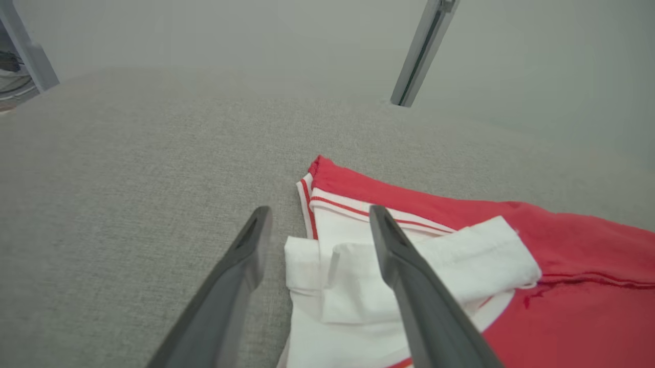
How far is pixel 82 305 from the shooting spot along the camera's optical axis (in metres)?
0.129

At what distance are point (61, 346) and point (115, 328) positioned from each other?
2.5 centimetres

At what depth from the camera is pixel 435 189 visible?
24.3cm

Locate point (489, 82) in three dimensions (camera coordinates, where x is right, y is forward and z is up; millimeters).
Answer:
(425, 655, 300)

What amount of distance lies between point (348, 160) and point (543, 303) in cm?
18.6

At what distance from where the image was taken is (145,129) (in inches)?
9.32

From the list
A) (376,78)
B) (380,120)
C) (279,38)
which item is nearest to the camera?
(380,120)

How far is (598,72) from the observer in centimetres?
61.6

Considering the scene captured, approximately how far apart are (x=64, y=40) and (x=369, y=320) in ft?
3.266

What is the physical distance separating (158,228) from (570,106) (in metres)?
0.996

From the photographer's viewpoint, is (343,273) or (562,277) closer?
(343,273)

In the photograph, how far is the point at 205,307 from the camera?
0.061 m

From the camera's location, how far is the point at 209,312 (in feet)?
0.198

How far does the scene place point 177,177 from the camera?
19.9 centimetres

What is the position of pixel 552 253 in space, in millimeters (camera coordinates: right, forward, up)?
(172, 188, -46)

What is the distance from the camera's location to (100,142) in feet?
0.705

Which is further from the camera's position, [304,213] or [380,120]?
[380,120]

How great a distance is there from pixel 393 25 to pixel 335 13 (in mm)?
140

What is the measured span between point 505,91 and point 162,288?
2.794 feet

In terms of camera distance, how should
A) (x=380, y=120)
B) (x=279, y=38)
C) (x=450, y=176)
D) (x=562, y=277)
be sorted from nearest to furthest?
(x=562, y=277) → (x=450, y=176) → (x=380, y=120) → (x=279, y=38)

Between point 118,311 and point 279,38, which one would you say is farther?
point 279,38

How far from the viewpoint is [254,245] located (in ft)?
0.267

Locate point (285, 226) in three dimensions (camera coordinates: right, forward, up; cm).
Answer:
(-3.2, 18.4, -2.4)
